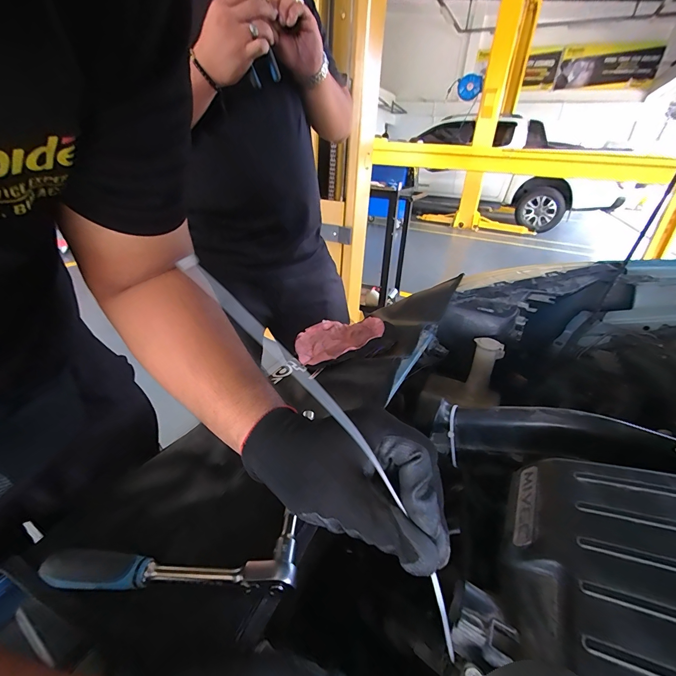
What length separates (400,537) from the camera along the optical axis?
19.7 cm

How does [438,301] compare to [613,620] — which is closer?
[613,620]

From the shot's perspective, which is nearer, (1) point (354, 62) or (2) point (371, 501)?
(2) point (371, 501)

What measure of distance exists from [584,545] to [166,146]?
0.39 meters

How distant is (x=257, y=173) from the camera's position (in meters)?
0.69

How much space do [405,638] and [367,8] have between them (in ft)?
6.27

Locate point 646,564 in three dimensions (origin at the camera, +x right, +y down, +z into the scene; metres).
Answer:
(0.180, 0.133, 0.201)

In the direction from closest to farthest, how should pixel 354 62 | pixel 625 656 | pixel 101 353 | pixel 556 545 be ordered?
pixel 625 656 → pixel 556 545 → pixel 101 353 → pixel 354 62

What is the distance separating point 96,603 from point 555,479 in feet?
1.17

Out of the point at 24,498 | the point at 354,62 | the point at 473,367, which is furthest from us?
the point at 354,62

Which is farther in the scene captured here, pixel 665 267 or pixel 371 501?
pixel 665 267

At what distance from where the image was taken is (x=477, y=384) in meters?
0.70

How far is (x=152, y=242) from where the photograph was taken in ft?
0.95

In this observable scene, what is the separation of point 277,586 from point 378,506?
10.4 centimetres

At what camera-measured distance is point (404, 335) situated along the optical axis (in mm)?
573

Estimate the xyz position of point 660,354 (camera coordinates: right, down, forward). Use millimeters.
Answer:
(551, 28, 588)

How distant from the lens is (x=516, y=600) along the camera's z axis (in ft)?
0.69

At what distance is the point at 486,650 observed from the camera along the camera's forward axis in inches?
7.28

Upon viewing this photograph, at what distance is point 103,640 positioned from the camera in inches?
9.05

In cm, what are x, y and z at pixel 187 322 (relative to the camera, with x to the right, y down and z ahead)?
(-13.0, -1.3, 29.7)

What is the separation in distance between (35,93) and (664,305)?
3.062ft

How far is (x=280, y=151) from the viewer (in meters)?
0.68

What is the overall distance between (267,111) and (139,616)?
0.73 meters
